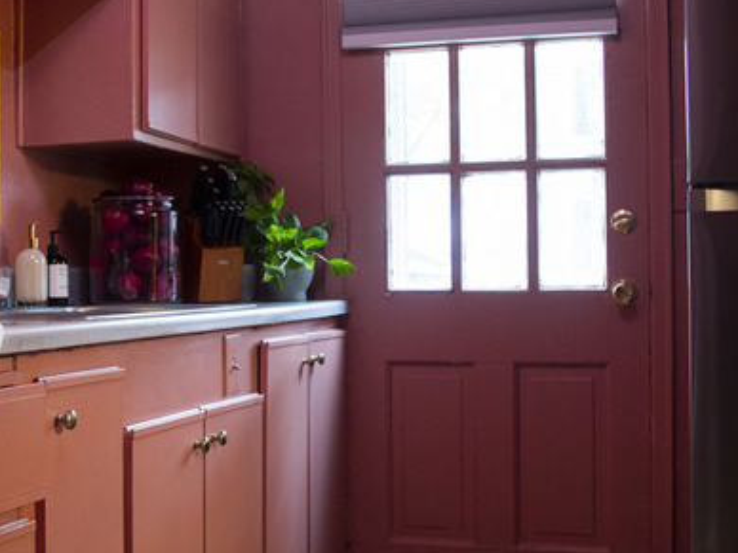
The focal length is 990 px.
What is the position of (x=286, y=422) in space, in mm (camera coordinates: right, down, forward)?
(-203, 357, 2452)

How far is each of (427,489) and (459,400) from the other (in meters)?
0.28

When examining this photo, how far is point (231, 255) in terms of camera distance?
2.70 m

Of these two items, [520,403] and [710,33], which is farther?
[520,403]

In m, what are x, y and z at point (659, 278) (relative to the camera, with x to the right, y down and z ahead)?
(0.80, 0.00, 2.77)

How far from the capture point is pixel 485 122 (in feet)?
9.47

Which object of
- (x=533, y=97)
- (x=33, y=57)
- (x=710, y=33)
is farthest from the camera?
(x=533, y=97)

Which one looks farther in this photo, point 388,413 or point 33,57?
point 388,413

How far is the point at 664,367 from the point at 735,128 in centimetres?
129

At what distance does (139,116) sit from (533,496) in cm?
150

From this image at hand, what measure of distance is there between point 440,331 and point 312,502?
0.62m

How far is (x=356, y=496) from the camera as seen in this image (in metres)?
2.95

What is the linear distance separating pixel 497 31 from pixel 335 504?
4.65 ft

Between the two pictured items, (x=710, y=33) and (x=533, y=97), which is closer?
(x=710, y=33)

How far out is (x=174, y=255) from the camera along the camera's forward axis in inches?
103

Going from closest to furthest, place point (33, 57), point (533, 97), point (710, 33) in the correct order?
point (710, 33), point (33, 57), point (533, 97)

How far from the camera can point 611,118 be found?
110 inches

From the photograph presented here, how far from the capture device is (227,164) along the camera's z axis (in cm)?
299

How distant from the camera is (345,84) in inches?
117

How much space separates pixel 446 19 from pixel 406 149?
393 millimetres

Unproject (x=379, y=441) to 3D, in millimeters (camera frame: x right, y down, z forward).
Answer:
(29, 481, 2936)

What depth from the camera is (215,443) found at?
6.70ft

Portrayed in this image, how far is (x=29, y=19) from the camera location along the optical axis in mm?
2422
